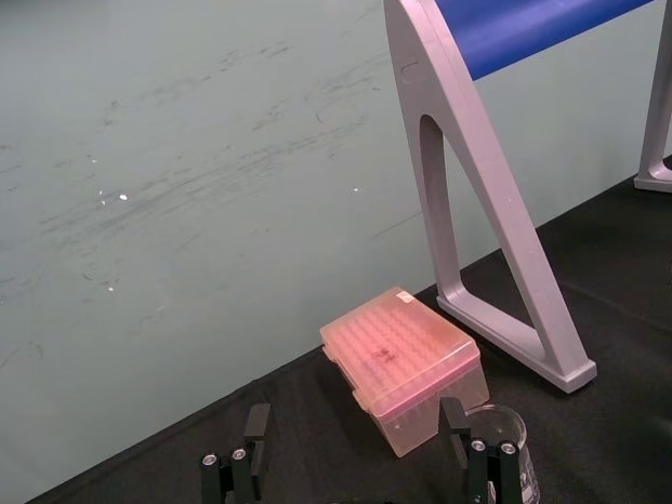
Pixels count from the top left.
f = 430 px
The pink tip box located at (404,369) vs point (644,282): is the first one nearer the camera? Reply YES or NO. YES
What distance is point (129,405) from the camera at? Estimated at 71.2 centimeters.
What's the distance to point (598,93) from the camera position? It's 78.4 centimeters away.
Compare point (11,362) with point (634,231): which one is closer to the camera? Closer: point (634,231)
Please report the distance between the lens and point (614,284). Estimated at 33.4 centimeters.
How far apart are point (129,405) and the pink tip box located at (404,369) in real space, point to point? Roughly 60.9 centimeters in a straight line.
Based on this photo, what's the distance between point (644,282) and point (11,362)? They're about 80.5 centimeters apart.
What's the camera's distance to point (136,350)? Depth: 68.8 centimeters.
